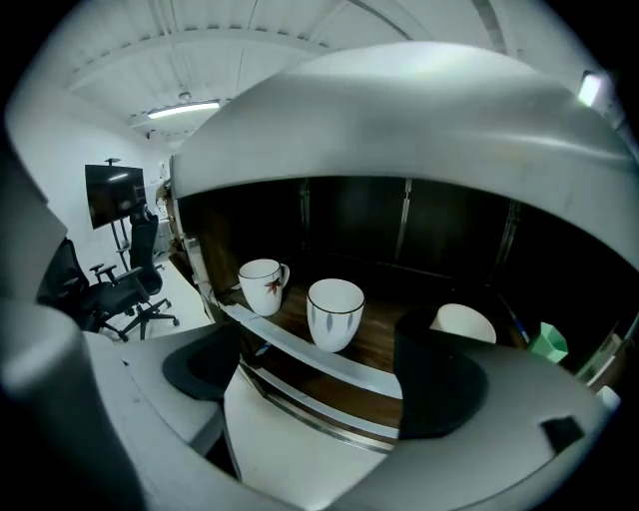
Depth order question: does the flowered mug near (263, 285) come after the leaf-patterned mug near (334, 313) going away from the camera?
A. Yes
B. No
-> A.
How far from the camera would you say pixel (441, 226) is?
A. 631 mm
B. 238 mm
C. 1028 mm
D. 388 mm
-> D.
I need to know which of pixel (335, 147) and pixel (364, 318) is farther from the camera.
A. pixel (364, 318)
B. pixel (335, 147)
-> A.
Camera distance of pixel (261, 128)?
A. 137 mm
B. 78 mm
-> B.
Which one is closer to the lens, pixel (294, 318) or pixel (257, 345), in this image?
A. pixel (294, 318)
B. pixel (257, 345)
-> A.
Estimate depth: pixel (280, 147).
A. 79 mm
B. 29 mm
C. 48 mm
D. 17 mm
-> A.
